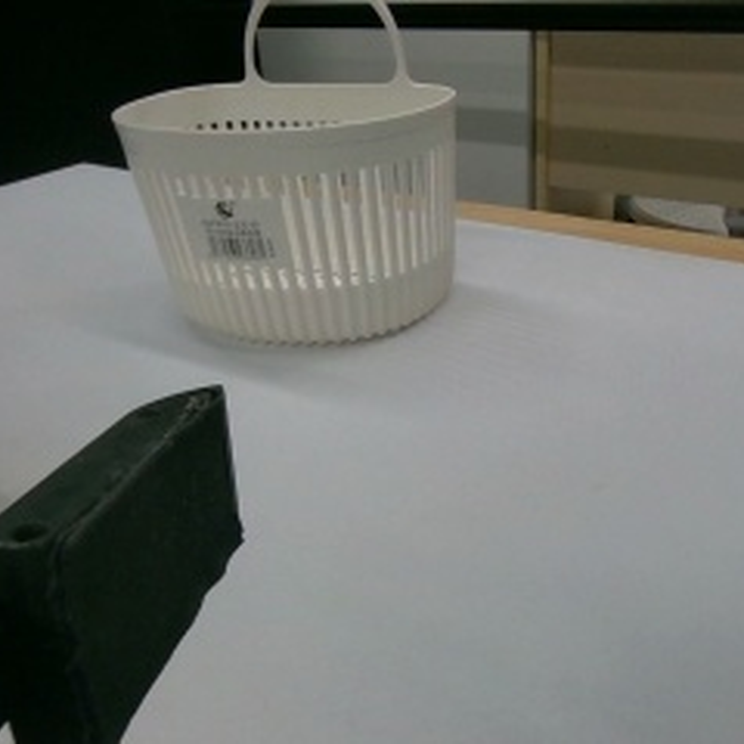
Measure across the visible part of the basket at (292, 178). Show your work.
Real span ~ 14.2 cm
Opposite edges: (131, 172), (451, 172)
Span in pixels = 451 - 131 = 320 px
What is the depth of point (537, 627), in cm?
18.1
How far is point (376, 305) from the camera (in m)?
0.312
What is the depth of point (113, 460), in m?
0.073
